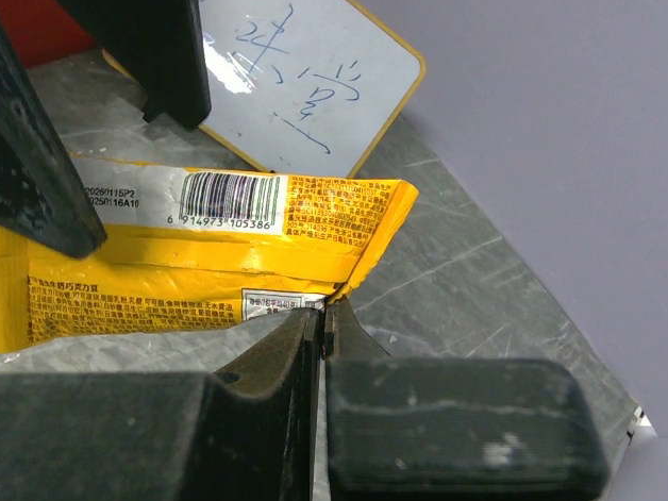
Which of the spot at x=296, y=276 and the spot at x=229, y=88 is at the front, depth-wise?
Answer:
spot at x=296, y=276
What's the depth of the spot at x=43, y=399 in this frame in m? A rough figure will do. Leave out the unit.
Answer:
0.03
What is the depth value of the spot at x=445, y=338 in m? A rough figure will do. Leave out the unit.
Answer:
0.52
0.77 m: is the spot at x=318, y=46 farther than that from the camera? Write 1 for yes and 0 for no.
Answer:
0
